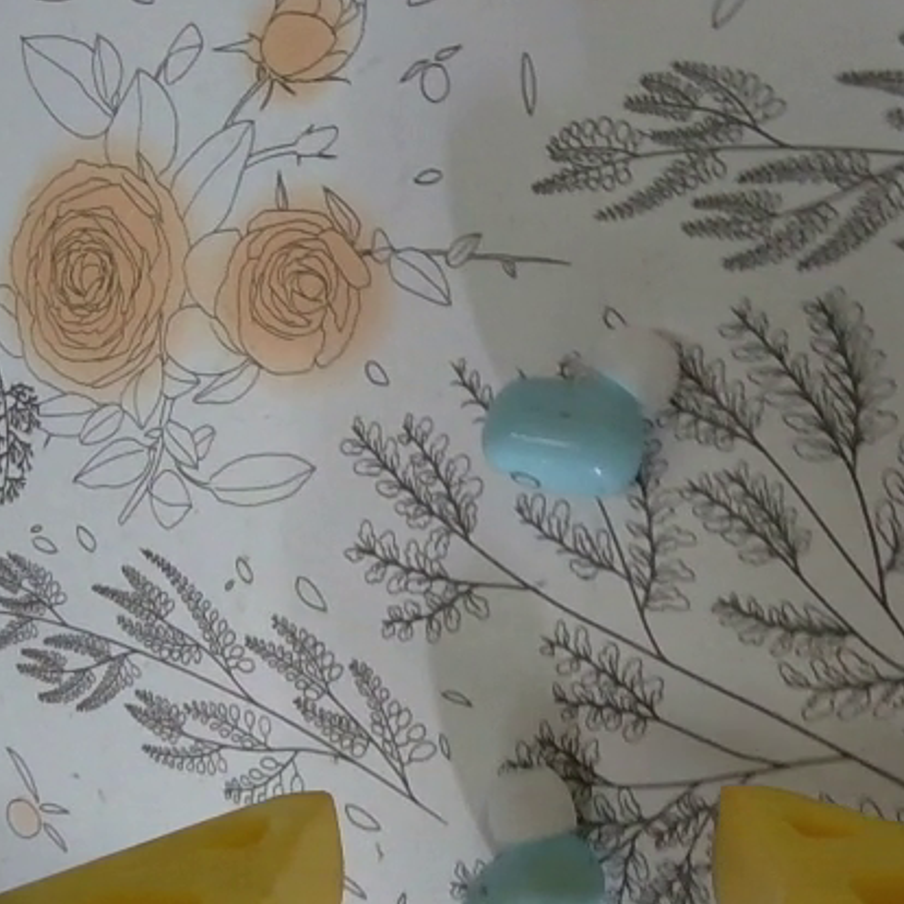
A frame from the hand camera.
Operator question: how far should I jog the arm left/right and up/down to center on the pale blue earbud? right 1 millimetre; down 23 millimetres
How far forward of the tool tip is the pale blue earbud, along the tool axis? roughly 11 millimetres
